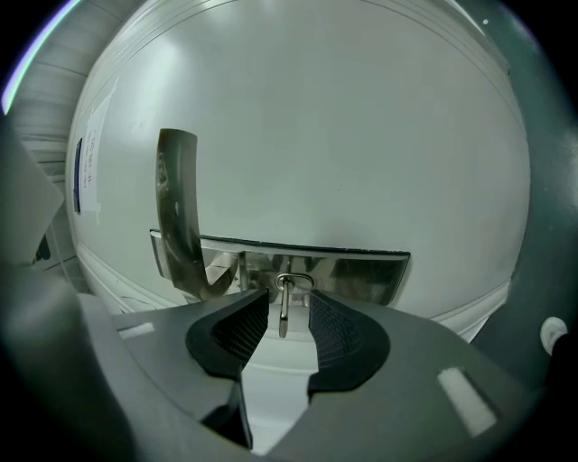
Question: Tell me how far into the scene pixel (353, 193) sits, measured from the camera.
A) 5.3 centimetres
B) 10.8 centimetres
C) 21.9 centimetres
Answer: B

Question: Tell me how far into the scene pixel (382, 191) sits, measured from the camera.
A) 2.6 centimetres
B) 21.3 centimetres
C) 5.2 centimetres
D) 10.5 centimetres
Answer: D

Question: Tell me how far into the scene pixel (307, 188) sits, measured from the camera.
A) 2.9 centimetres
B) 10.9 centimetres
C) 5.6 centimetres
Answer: B

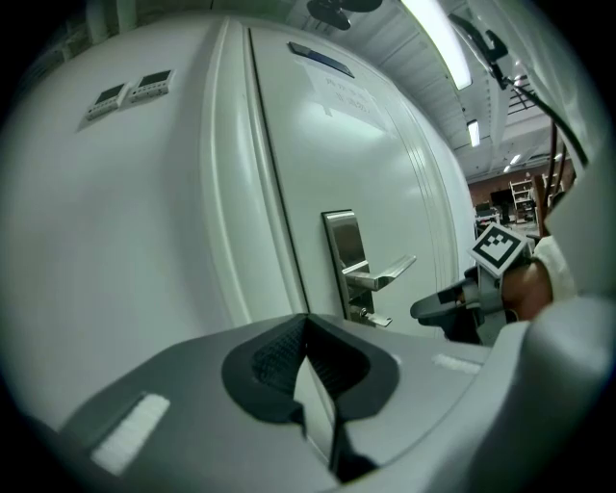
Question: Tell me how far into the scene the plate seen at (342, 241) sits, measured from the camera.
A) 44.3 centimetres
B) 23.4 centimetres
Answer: B

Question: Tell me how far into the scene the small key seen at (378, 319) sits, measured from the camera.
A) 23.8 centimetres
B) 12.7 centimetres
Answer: A

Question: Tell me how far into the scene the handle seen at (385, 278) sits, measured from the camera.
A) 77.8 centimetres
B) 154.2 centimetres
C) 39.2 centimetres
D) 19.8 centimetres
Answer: D

